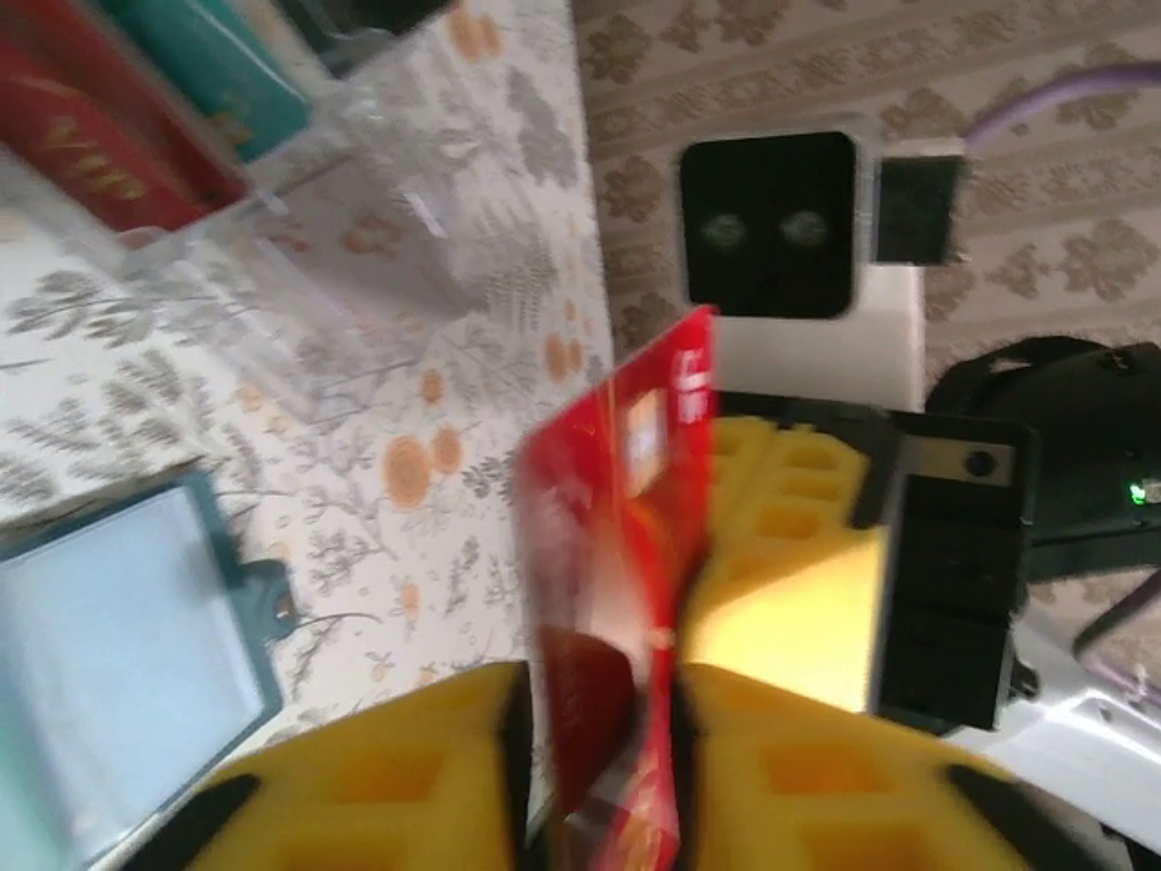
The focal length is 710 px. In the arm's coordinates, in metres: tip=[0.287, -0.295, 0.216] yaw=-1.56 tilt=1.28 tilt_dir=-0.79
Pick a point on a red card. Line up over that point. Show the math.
Red card: pixel (628, 474)
Going straight down, the gripper lands at: (600, 695)
Gap right in the picture ≈ -0.022 m (measured in the arm's xy plane; from this camera angle, the point appears right of the landing spot)
Gap up in the picture ≈ 0.024 m
Picture right, in the arm's axes = (cos(yaw), sin(yaw)) = (cos(-1.56), sin(-1.56)) = (0.011, -1.000)
Picture up, in the arm's axes = (-sin(yaw), cos(yaw)) = (1.000, 0.011)
Move = gap right × picture right + gap up × picture up = -0.022 × (0.011, -1.000) + 0.024 × (1.000, 0.011) = (0.024, 0.022) m
New position = tip + move = (0.287, -0.295) + (0.024, 0.022) = (0.311, -0.273) m
Distance to move = √(0.024² + 0.022²) = 0.033 m
Lined up to begin with (within 0.02 m)? 0.033 ≥ 0.02, so no
